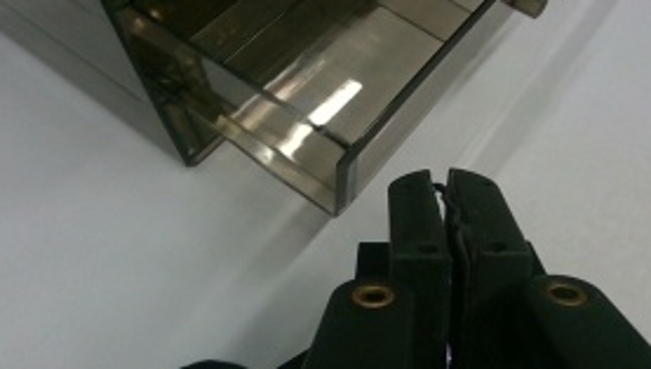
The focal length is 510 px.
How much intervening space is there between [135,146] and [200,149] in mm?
28

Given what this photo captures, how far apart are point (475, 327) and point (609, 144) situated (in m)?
0.158

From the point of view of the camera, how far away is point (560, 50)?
0.223 meters

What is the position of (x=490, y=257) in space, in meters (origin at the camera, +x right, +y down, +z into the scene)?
(0.024, 0.011, 0.073)

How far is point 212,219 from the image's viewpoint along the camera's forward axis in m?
0.189

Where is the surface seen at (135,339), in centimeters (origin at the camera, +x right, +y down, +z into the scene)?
(-6.0, 4.9, 16.8)

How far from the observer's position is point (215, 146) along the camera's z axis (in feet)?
0.664

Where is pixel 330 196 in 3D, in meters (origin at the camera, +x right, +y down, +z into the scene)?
(0.002, 0.003, 0.143)

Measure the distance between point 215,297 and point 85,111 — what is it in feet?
0.321

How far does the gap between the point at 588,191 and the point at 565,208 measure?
1.3cm

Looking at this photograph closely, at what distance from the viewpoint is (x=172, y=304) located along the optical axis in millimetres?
174

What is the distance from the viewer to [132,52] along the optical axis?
0.493 feet

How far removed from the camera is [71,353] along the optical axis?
16.8 cm

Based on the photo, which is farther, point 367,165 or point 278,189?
point 278,189

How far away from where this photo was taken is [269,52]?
0.202m

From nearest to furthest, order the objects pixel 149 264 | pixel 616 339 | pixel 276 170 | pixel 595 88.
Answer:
pixel 616 339 → pixel 276 170 → pixel 149 264 → pixel 595 88

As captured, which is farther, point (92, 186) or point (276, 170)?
point (92, 186)

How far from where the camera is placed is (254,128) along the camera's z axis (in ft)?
0.494

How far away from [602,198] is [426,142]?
71mm

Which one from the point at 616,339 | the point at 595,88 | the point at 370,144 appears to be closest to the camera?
the point at 616,339

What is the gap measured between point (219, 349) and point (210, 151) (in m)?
0.075

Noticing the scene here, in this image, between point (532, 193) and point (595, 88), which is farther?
point (595, 88)

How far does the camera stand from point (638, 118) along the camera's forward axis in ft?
0.661
